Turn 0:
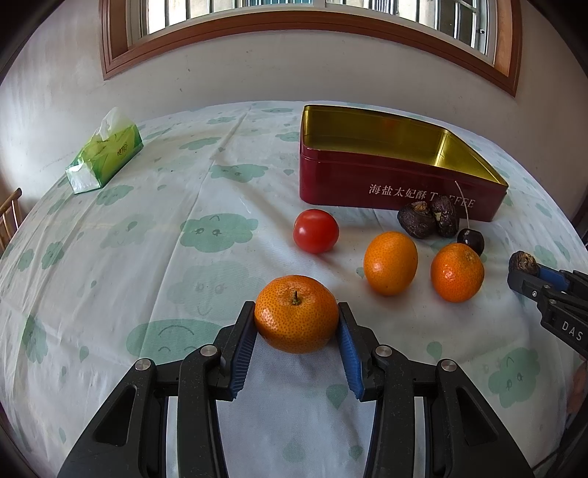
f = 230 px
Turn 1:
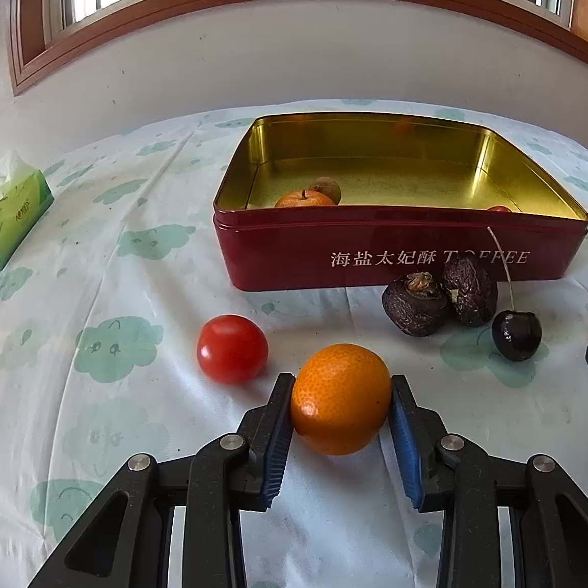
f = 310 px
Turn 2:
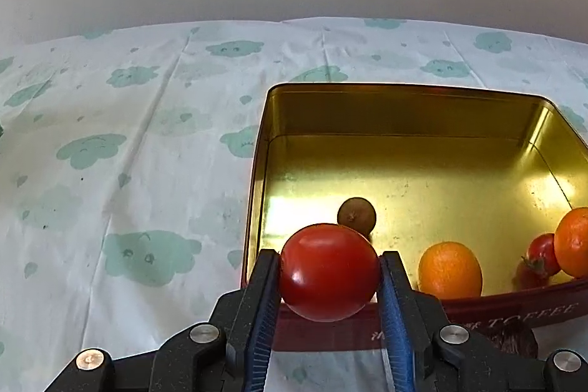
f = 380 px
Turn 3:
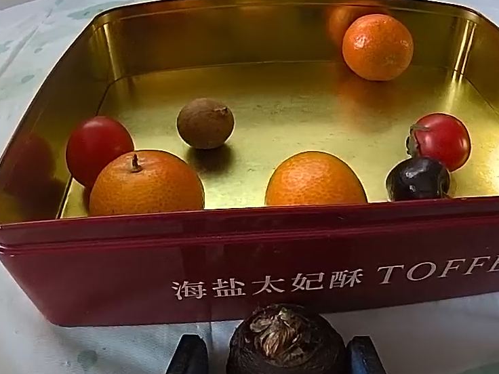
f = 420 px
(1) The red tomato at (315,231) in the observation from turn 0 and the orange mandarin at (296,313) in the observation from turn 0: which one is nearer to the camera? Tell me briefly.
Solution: The orange mandarin is in front.
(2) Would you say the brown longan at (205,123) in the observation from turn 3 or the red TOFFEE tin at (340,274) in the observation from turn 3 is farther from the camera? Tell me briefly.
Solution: The brown longan.
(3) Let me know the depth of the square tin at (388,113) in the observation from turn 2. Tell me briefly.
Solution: I'd estimate 11.8 inches.
